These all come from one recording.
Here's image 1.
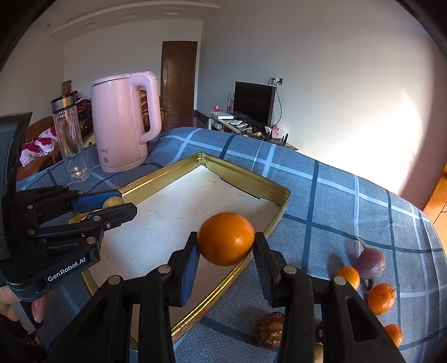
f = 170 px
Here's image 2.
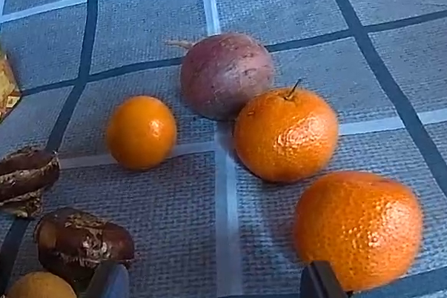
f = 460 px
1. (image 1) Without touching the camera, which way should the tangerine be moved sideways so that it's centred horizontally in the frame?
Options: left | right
left
